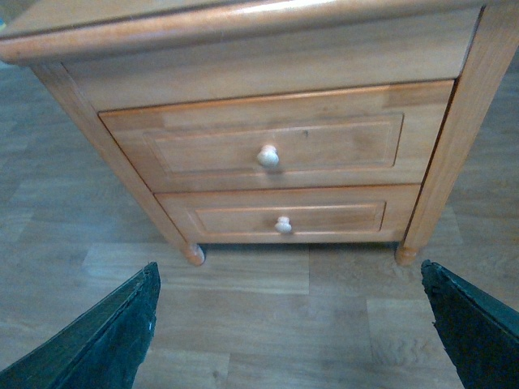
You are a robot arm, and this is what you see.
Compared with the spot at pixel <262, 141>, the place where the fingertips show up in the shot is lower.
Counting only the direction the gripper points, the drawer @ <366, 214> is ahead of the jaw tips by 32 cm.
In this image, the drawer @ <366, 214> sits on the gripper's right.
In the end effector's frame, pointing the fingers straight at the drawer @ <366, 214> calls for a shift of 15 cm right and 19 cm down.
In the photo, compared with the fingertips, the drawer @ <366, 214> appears higher.
